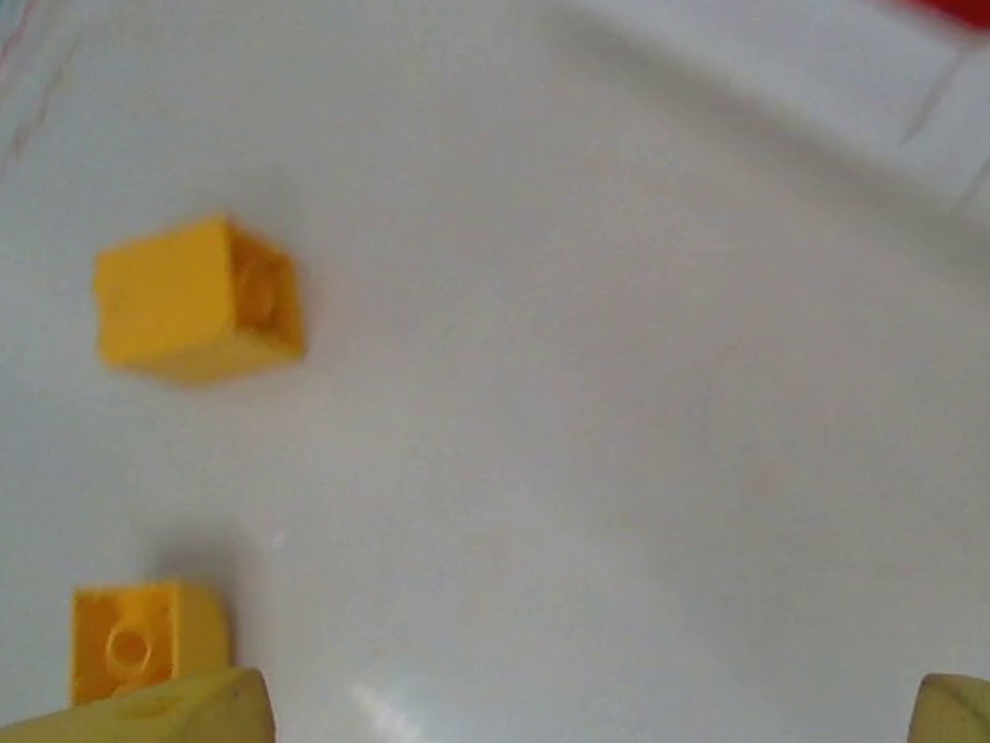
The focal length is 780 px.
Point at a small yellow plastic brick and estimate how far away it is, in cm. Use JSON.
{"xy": [196, 299], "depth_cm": 19.0}
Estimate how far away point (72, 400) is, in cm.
23.2
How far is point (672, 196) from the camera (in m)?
0.20
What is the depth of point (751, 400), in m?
0.19
